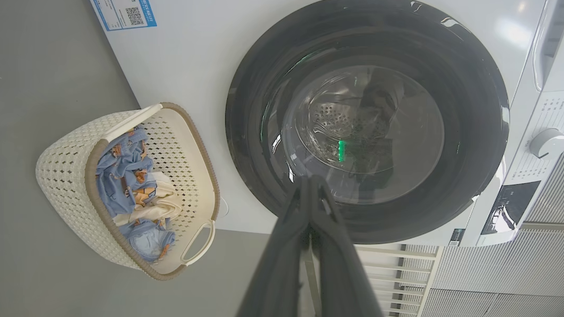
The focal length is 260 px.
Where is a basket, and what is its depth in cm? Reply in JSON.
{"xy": [68, 161], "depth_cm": 32.5}
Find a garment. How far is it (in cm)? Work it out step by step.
Location: (149, 238)
Edge pixels: (139, 219), (165, 253)
Apparent size = √((165 − 139)² + (253 − 219)²) = 43 px
Physical size ≈ 7.7 cm
Depth = focal length × physical size ÷ apparent size = 260 × 7.7 ÷ 43 = 46.6 cm
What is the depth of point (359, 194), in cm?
54.5
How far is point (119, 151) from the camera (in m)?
0.402
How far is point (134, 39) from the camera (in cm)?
41.5
